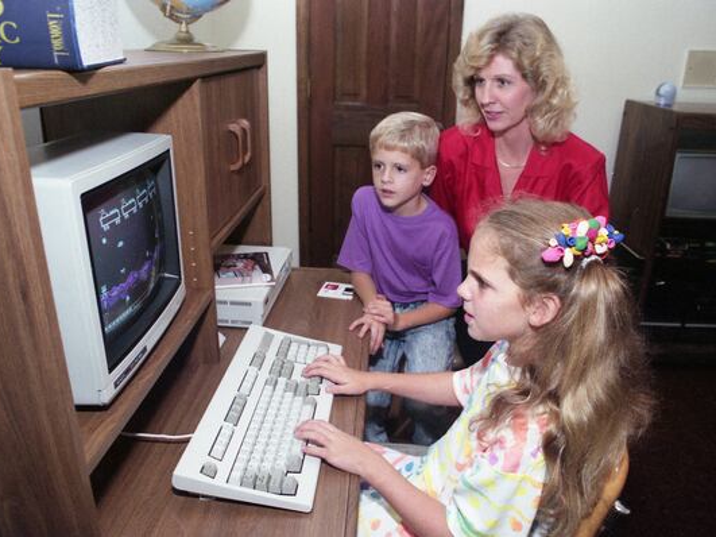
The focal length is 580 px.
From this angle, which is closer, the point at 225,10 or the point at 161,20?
the point at 161,20

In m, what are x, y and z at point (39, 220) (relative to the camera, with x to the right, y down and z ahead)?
(-0.35, -0.05, 0.65)

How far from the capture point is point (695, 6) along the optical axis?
2.46 metres

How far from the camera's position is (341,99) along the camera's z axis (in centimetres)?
259

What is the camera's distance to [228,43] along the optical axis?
2504mm

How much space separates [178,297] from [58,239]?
1.29 ft

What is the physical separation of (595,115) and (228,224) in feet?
6.50

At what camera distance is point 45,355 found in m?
0.64

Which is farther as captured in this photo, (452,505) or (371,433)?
(371,433)

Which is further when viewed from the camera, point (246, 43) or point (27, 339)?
point (246, 43)

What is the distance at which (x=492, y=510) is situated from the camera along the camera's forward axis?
2.76 feet

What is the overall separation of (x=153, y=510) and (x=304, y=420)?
0.28 meters

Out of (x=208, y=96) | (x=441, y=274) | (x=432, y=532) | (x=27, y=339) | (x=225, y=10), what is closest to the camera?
(x=27, y=339)

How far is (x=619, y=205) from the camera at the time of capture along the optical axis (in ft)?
8.83

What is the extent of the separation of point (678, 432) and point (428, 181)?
1505 mm

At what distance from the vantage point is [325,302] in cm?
158

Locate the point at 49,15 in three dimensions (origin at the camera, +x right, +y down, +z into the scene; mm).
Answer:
(-313, -256, 594)

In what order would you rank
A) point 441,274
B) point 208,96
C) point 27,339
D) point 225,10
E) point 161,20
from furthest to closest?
point 225,10, point 161,20, point 441,274, point 208,96, point 27,339

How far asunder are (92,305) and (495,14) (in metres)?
2.23

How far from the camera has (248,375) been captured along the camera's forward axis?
3.66 feet

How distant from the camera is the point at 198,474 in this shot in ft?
2.85

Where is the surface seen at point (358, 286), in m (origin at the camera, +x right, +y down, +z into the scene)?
(0.00, 0.05, 1.62)

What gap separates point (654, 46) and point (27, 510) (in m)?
2.77
